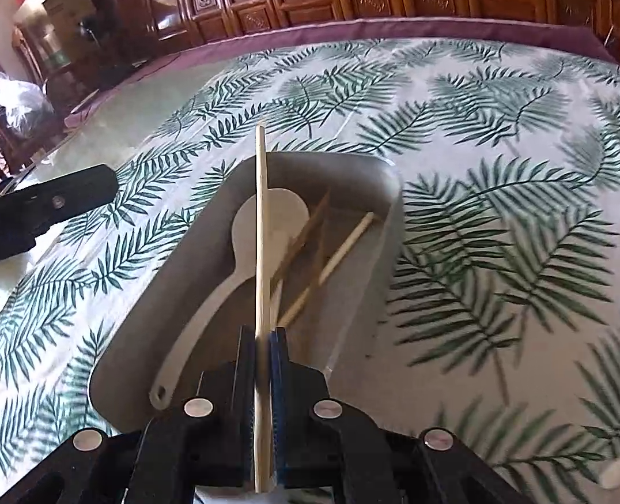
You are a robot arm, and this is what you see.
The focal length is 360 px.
Q1. What's the range from the camera to pixel (x=352, y=282)? Give it in cm.
A1. Roughly 22.3 cm from the viewpoint.

Q2. What's the range from the camera to pixel (x=283, y=446)? Give it in cm.
A2. Roughly 7.1 cm from the viewpoint.

Q3. What's the range from the camera to pixel (x=346, y=348)? Give it in cm.
A3. Roughly 14.8 cm from the viewpoint.

Q4. What's the range from the camera to pixel (x=112, y=21)? Give it in cm.
A4. Roughly 132.2 cm from the viewpoint.

